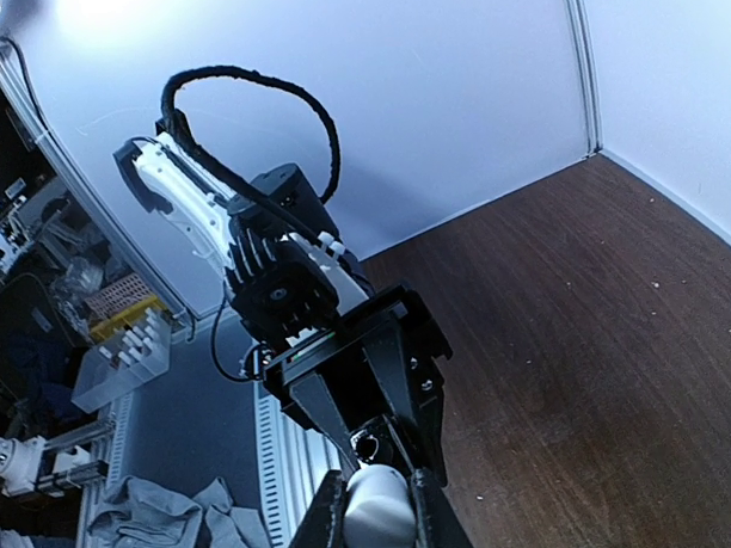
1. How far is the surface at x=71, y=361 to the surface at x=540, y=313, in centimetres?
141.2 cm
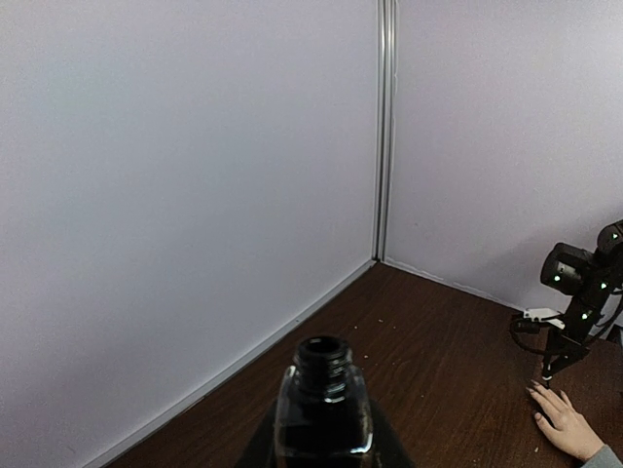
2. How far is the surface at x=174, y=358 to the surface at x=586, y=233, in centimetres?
88.3 cm
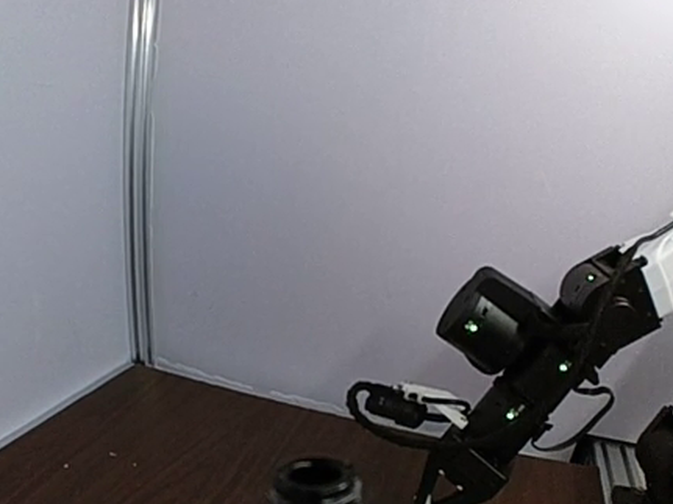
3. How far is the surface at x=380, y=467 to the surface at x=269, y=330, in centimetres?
28.2 cm
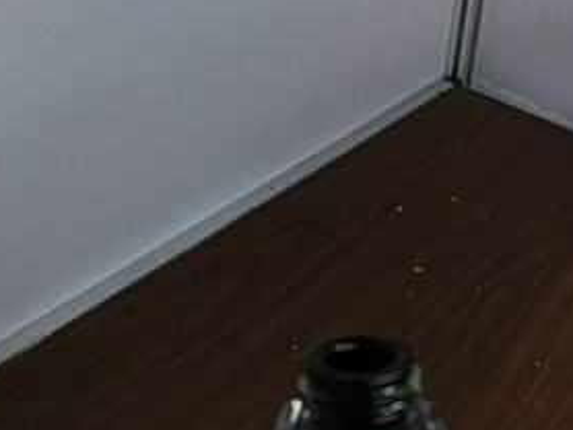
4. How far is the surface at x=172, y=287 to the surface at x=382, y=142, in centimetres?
30.0 cm
